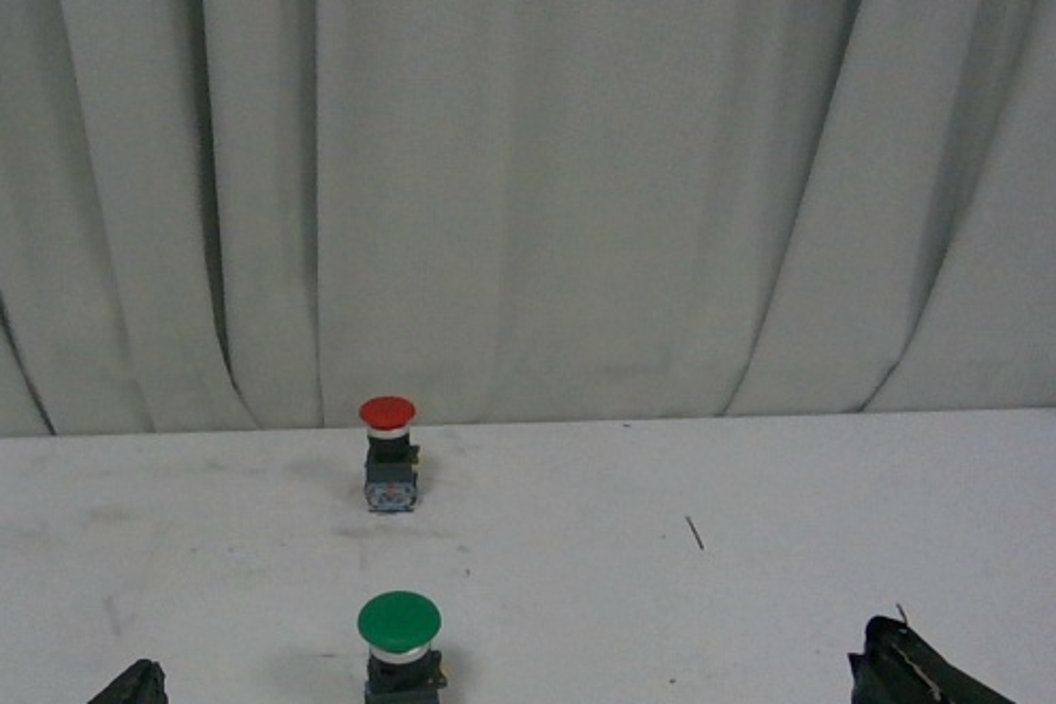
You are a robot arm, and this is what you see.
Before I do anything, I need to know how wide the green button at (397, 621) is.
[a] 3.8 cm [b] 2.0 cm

[a]

